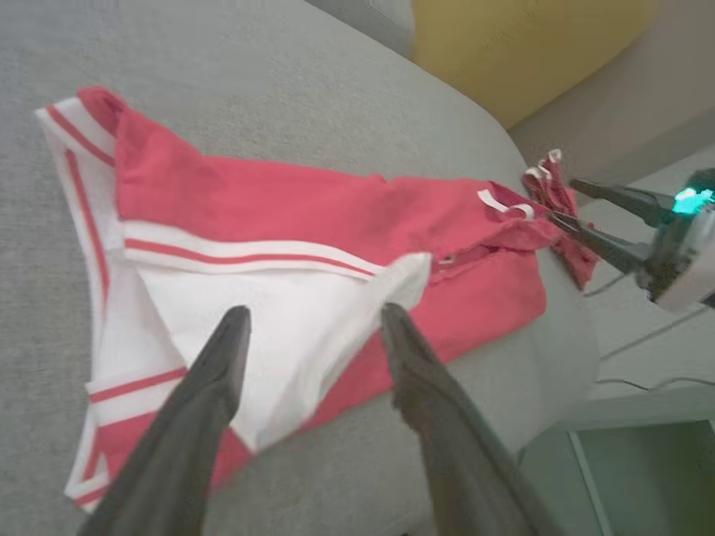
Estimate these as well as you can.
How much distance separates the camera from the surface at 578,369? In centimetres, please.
51.1
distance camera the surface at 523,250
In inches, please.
15.2
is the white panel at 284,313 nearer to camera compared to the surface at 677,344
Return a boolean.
True
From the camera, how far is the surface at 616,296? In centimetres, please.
95.2
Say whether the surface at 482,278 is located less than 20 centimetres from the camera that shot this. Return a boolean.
False
